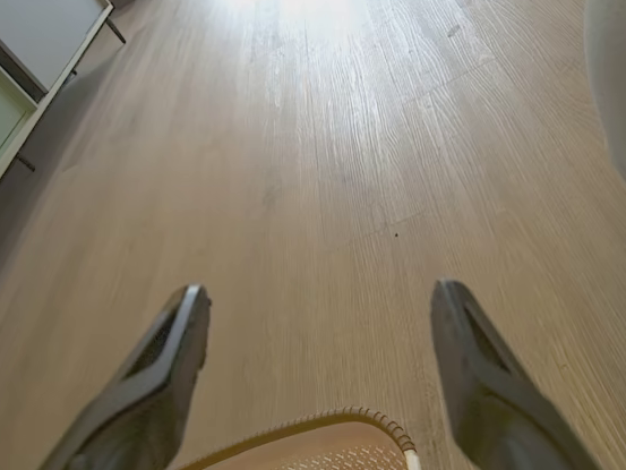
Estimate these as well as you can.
[request] How far is the spot at pixel (340, 168) from where the picture was taken?
a: 100 cm
b: 53 cm
[reply] a: 100 cm
[request] Compare the spot at pixel (406, 215) with the spot at pixel (120, 148): which one is closer to the camera?
a: the spot at pixel (406, 215)
b: the spot at pixel (120, 148)
[reply] a: the spot at pixel (406, 215)
[request] The spot at pixel (49, 247) or the spot at pixel (400, 133): which one is nearer the camera?
a: the spot at pixel (400, 133)
b: the spot at pixel (49, 247)
[reply] a: the spot at pixel (400, 133)
